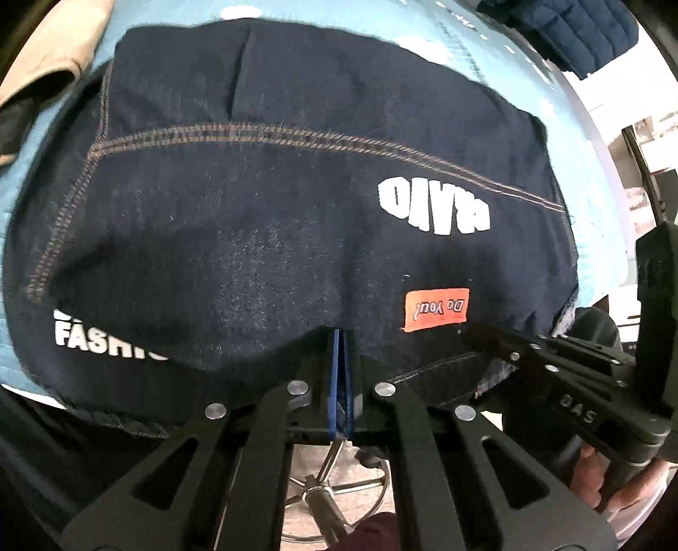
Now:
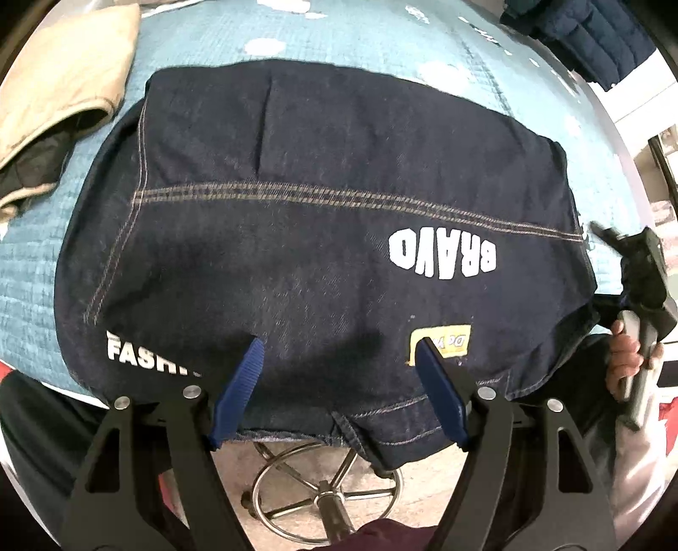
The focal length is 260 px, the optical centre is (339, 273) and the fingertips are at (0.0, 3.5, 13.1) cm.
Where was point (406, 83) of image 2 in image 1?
[387, 45]
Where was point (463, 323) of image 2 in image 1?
[462, 286]
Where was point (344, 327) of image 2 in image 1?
[329, 287]
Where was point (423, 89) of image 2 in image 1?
[405, 52]
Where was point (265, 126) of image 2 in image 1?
[240, 71]
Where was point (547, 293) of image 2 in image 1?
[536, 259]
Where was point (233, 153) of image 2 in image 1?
[203, 96]
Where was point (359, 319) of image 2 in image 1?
[347, 278]
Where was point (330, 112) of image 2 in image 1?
[311, 62]
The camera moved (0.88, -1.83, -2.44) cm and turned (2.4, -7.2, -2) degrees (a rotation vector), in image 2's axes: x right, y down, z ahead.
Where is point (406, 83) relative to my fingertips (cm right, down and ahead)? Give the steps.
Match in image 1: (387, 45)
Lens distortion: too large to triangulate
Estimated depth ≈ 17.9 cm
Right of the camera ≈ 5.9 cm
Down from the camera ≈ -16.9 cm
Offset = (right, down, depth) − fingertips = (5.9, -16.9, 17.9) − (0.0, 3.5, 13.1) = (5.9, -20.4, 4.8) cm
Is that point where the fingertips would close? no
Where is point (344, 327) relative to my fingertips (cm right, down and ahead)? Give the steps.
Match in image 1: (329, 287)
Lens distortion: small
With the camera's turn undone = (329, 287) rotated by (-2.4, 7.2, 2) degrees = (361, 298)
Shift in y = 298 − 327 = -29 px
Pixels from centre = 298 − 273 = 25 px
Depth = (focal length × move down − pixels from centre × move ahead) / shift = (260 × (-1.83) − 25 × (-2.44)) / (-29) = (-475.8 − (-61)) / (-29) = -414.8 / (-29) = 14.3 cm
Right of the camera = (x − centre x) × depth / focal length = (344 − 339) × 14.3 / 260 = 0.3 cm
Down from the camera = (y − centre y) × depth / focal length = (327 − 273) × 14.3 / 260 = 3.0 cm
Offset = (right, down, depth) − fingertips = (0.3, 3.0, 14.3) − (0.0, 3.5, 13.1) = (0.3, -0.5, 1.2) cm
Is that point where the fingertips would close? maybe
